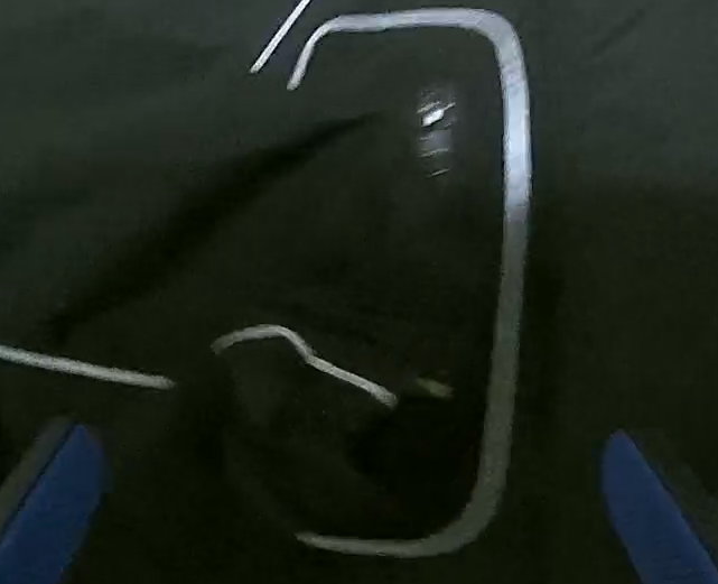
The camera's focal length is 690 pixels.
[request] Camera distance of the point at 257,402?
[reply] Looks like 208mm.
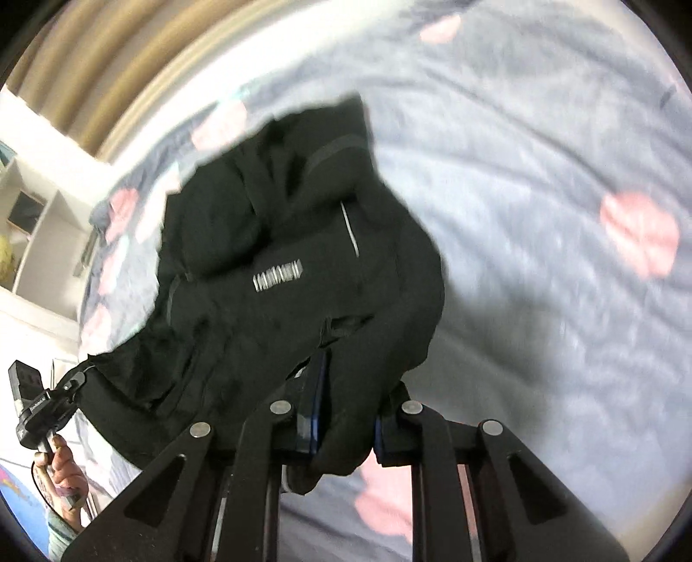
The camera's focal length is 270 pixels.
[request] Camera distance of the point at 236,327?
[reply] Looks like 292mm.
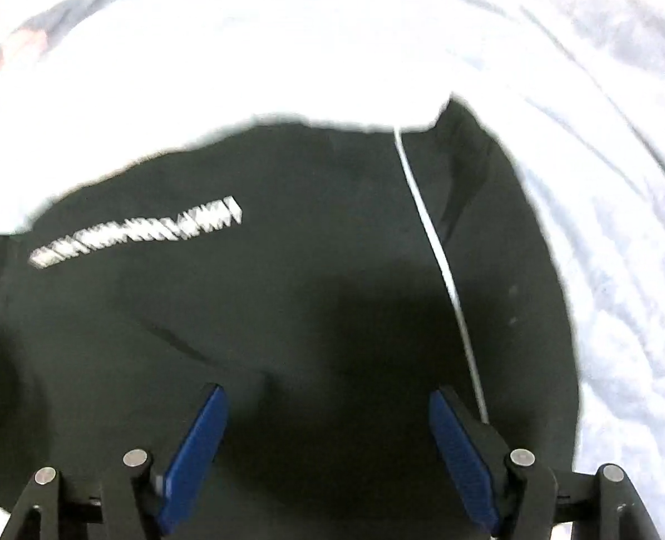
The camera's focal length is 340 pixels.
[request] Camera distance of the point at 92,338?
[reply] Looks like 164mm.
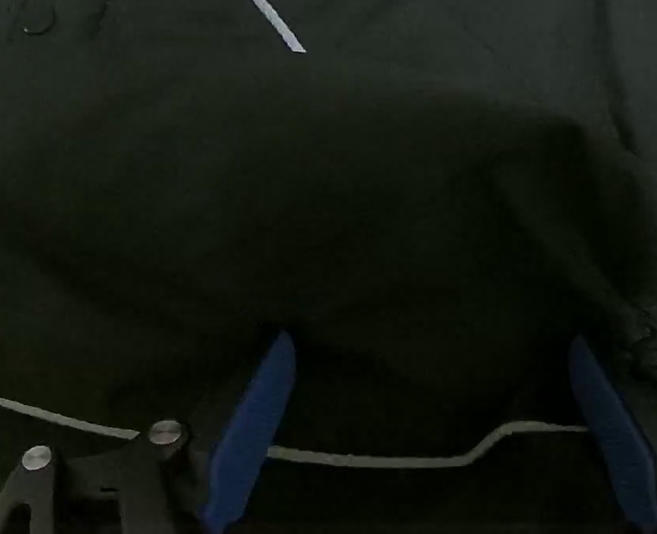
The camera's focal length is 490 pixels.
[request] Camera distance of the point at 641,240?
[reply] Looks like 96mm.
